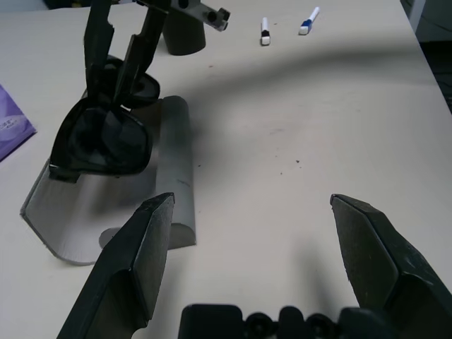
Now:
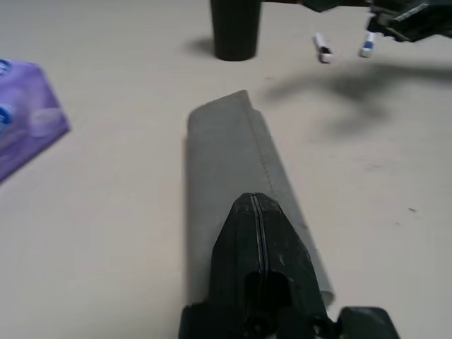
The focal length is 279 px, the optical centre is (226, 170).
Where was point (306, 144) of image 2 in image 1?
[225, 119]
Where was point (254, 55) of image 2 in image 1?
[204, 47]
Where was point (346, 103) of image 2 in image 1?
[272, 79]
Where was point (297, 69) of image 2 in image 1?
[238, 54]
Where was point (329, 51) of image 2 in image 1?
[269, 34]
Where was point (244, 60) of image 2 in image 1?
[193, 52]
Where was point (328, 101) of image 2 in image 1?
[257, 79]
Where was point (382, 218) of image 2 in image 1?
[270, 170]
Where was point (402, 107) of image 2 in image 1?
[320, 77]
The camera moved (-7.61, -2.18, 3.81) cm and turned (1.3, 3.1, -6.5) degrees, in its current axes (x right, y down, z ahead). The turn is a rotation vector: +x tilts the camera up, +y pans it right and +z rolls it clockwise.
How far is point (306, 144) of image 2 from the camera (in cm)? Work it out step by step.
Same point in image 1: (225, 119)
Lens distortion: small
With the camera's turn undone = (225, 119) rotated by (-1.3, -3.1, 6.5) degrees = (215, 125)
Parallax in x = 215 - 306 = -91 px
Pixels from centre = 215 - 226 = -11 px
Depth = (focal length * move right - pixels from centre * move ahead) / parallax = (279 * (-7.61) - (-11) * 3.81) / (-91) = (-2123.19 - (-41.91)) / (-91) = -2081.28 / (-91) = 22.9 cm
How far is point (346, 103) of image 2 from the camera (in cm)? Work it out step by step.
Same point in image 1: (272, 79)
Lens distortion: small
With the camera's turn undone = (272, 79) rotated by (-1.3, -3.1, 6.5) degrees = (266, 92)
Parallax in x = 266 - 346 = -80 px
Pixels from centre = 266 - 226 = 40 px
Depth = (focal length * move right - pixels from centre * move ahead) / parallax = (279 * (-7.61) - 40 * 3.81) / (-80) = (-2123.19 - 152.4) / (-80) = -2275.59 / (-80) = 28.4 cm
